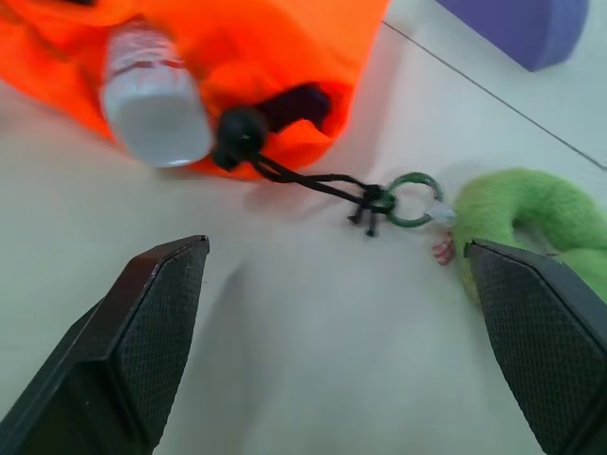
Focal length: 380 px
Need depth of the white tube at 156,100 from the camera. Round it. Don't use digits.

eleven centimetres

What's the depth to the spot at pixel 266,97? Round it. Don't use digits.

thirteen centimetres

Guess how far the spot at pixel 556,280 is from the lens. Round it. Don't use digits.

seven centimetres

